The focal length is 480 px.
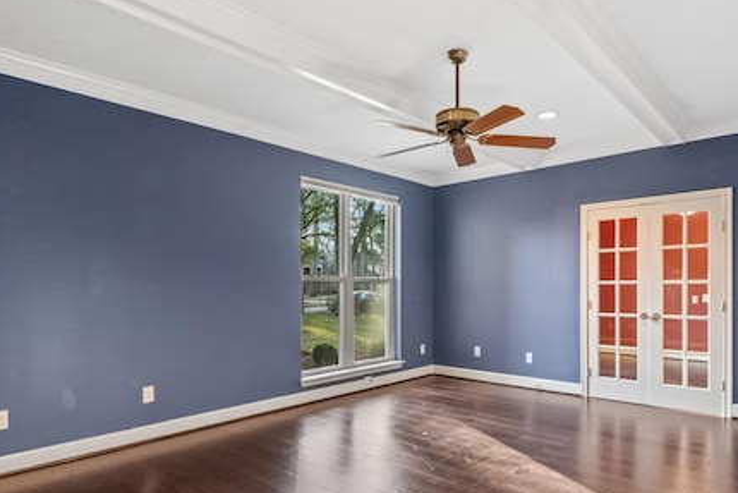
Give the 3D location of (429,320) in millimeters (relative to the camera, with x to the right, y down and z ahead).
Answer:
(842, 1021, 6447)

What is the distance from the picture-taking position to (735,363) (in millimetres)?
4104

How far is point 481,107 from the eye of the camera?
402cm

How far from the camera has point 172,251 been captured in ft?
13.3

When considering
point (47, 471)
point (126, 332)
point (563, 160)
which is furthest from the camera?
point (563, 160)

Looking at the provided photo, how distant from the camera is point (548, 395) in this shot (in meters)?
5.06

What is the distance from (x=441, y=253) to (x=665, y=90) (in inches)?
133

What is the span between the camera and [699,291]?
440cm

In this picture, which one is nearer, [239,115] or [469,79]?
[469,79]

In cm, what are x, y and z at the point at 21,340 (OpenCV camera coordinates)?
(-228, 64, 326)

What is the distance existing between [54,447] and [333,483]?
1989 millimetres

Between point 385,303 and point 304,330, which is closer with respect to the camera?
point 304,330

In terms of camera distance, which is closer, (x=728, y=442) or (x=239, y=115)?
(x=728, y=442)

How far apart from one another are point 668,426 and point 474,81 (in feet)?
10.7

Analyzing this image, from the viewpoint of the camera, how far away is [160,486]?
9.42 feet

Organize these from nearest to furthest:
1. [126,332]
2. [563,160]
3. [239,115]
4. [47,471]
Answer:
[47,471] → [126,332] → [239,115] → [563,160]

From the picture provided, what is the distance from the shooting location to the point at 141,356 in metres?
3.80

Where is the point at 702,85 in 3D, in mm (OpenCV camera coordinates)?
(2509, -1197, 3599)

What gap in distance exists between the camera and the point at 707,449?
3.29 m

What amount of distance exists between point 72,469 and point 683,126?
5587 millimetres

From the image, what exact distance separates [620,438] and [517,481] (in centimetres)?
132

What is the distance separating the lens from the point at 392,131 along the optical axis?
477cm

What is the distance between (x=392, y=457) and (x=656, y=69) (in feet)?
10.7
